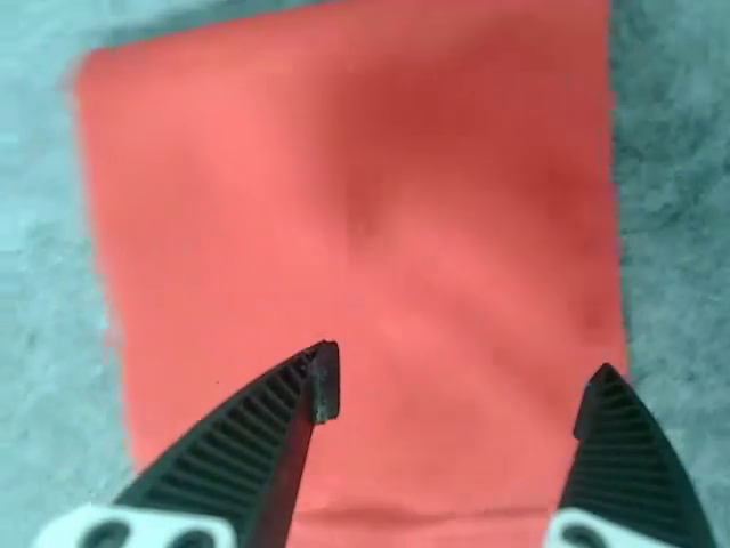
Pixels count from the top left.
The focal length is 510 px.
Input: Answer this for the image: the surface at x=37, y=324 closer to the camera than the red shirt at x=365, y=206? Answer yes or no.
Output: No
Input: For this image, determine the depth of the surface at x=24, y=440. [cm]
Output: 21.2
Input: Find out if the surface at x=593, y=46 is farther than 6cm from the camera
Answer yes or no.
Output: Yes
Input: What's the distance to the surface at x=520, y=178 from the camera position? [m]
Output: 0.147
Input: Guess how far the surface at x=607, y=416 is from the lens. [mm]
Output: 100
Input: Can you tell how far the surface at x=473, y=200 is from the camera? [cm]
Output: 15.0
